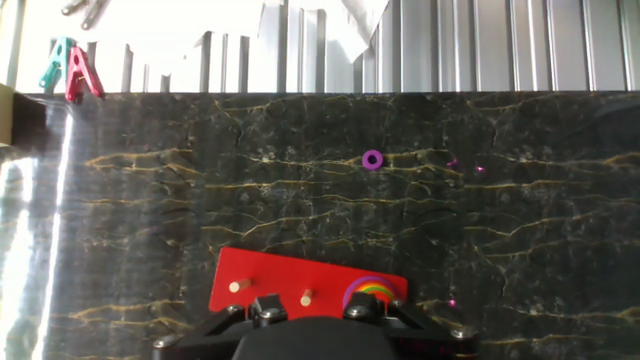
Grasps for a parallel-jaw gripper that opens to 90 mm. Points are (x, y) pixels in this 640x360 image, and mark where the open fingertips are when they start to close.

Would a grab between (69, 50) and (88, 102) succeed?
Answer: No

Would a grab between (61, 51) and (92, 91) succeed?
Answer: No

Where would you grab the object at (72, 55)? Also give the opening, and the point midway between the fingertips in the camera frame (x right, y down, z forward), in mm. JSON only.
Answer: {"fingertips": [[55, 89], [101, 53]], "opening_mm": 58, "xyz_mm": [-247, -106, 459]}

